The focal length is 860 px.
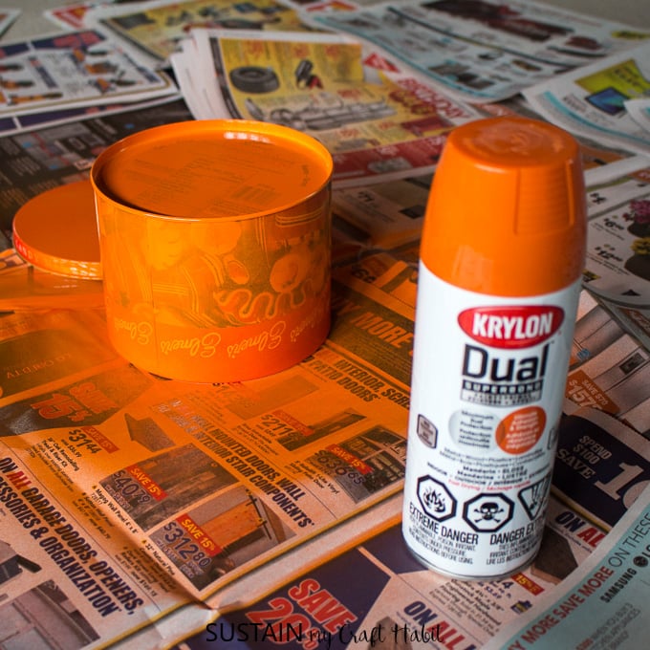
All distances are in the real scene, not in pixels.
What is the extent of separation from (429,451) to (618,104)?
2.65 feet

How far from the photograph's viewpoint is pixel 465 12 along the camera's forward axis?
139 cm

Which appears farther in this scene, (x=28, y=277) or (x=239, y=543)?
(x=28, y=277)

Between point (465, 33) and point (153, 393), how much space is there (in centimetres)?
90

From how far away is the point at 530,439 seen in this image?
0.46 metres

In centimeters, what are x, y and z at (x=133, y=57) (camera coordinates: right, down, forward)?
(-28, -39, 125)

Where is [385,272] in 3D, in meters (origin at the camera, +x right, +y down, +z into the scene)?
(0.06, -0.05, 0.82)

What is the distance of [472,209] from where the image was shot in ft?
1.32

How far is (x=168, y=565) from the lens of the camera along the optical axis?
52 centimetres

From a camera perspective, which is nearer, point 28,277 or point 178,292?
point 178,292

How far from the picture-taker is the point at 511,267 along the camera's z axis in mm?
404

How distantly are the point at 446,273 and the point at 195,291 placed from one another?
0.87 feet

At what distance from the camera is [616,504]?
1.84ft

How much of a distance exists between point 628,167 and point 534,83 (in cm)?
24

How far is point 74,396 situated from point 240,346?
0.45 feet

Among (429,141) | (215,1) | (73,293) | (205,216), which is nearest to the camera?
(205,216)

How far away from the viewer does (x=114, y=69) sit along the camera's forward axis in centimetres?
122

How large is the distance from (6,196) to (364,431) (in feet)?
1.80

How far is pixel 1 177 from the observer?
99 centimetres

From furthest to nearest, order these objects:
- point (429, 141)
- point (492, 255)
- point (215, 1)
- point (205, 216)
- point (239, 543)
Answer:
point (215, 1)
point (429, 141)
point (205, 216)
point (239, 543)
point (492, 255)

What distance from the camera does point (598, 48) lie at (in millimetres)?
1254

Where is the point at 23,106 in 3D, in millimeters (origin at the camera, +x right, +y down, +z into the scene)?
(-397, -287, 1125)

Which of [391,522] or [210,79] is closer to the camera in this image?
[391,522]
